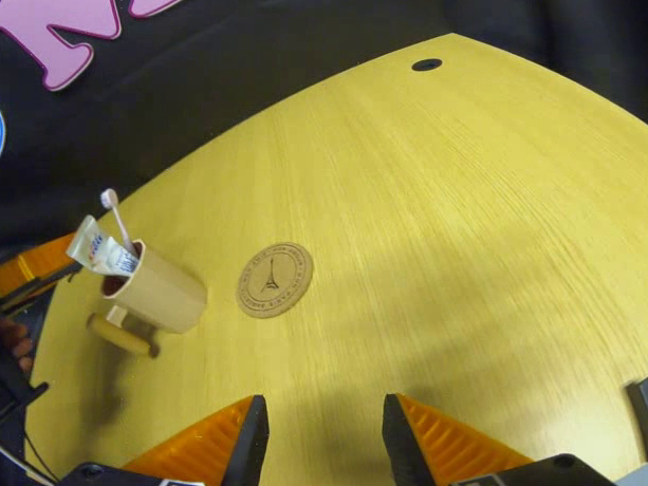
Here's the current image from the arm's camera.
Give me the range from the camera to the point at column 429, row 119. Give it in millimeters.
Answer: 389 millimeters
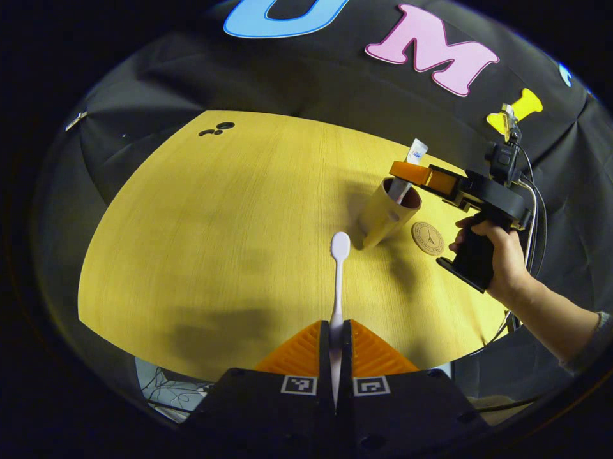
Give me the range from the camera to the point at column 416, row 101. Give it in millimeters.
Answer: 434 millimeters
